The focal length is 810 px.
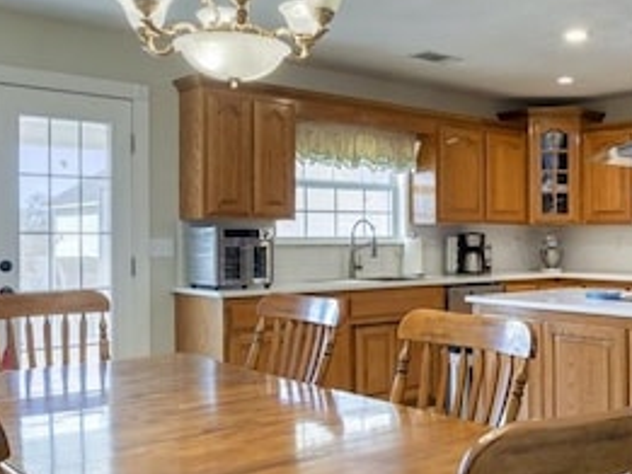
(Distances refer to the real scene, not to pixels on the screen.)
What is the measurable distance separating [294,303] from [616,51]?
10.5 ft

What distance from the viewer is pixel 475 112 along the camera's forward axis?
672cm

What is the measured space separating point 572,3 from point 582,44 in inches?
34.6

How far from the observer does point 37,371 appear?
111 inches

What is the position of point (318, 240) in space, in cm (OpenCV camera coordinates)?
(4, 4, 587)

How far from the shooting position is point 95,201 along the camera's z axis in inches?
187

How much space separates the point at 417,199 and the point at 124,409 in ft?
14.2

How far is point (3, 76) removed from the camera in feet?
14.7

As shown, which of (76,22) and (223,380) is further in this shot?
(76,22)

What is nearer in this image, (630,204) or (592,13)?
(592,13)

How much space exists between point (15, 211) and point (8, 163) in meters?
0.25

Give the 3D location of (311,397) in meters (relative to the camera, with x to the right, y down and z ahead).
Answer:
(-0.01, 0.45, 2.25)

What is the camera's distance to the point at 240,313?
4.69 metres

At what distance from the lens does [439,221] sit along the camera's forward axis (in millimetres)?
6060

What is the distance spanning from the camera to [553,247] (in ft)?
22.9

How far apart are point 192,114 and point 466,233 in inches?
99.6

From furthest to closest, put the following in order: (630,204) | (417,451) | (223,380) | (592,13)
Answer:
(630,204)
(592,13)
(223,380)
(417,451)

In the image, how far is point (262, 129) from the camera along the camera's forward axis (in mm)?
5120

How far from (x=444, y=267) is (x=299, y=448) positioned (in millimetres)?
4825

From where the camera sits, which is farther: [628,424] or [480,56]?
[480,56]

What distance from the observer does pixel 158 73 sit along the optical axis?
16.4 feet

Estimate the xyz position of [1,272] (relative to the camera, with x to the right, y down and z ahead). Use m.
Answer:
(-1.58, 0.20, 4.42)

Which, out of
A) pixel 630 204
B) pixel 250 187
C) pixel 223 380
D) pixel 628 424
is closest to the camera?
pixel 628 424
